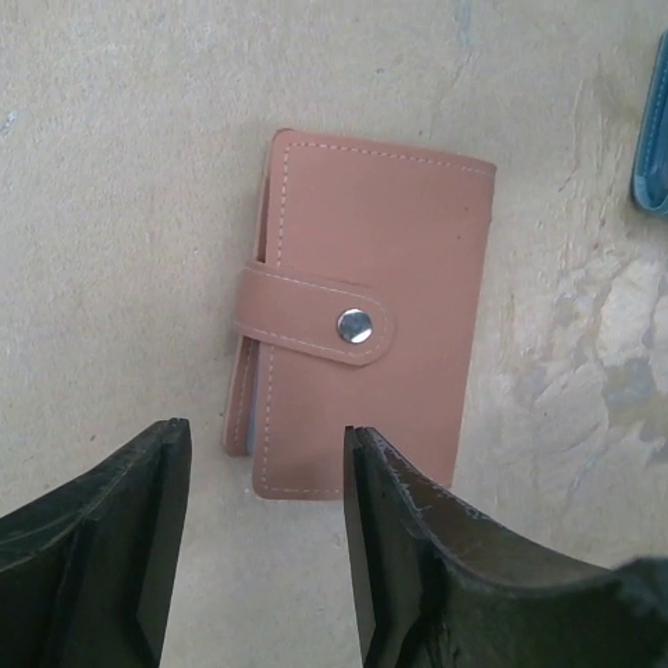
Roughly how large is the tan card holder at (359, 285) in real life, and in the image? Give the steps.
True size ≈ 10.4 cm
Opposite edges: (329, 499), (380, 144)
Apparent size = √((380 - 329)² + (499 - 144)²) = 359 px
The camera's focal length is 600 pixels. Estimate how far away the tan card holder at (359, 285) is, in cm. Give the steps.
Distance from the camera = focal length · true size / apparent size = 600 · 10.4 / 359 = 17.4 cm
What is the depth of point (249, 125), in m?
0.189
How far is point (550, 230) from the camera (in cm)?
21.9
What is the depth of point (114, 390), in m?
0.185
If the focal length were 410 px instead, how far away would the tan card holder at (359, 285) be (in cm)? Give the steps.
Distance from the camera = focal length · true size / apparent size = 410 · 10.4 / 359 = 11.9 cm
